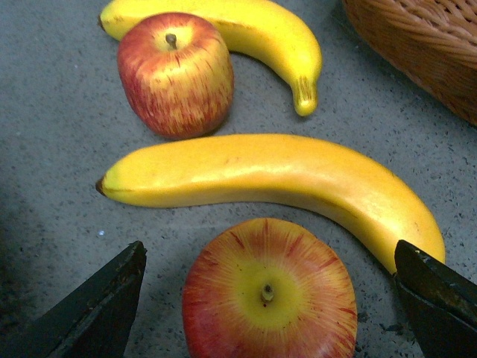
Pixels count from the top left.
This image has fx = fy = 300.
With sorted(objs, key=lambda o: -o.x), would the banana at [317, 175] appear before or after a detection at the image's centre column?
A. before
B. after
A
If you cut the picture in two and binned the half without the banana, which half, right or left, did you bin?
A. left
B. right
A
